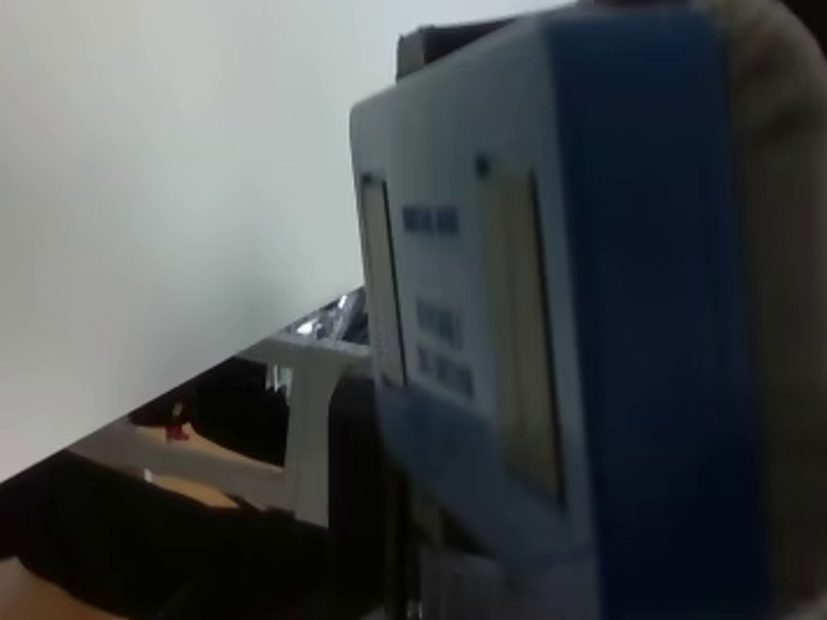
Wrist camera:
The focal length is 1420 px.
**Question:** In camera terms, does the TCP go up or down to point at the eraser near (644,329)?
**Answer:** Move up in the image.

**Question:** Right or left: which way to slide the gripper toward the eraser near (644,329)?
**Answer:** The eraser near (644,329)? right.

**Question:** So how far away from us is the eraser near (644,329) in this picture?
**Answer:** Estimated at 10.2 cm.

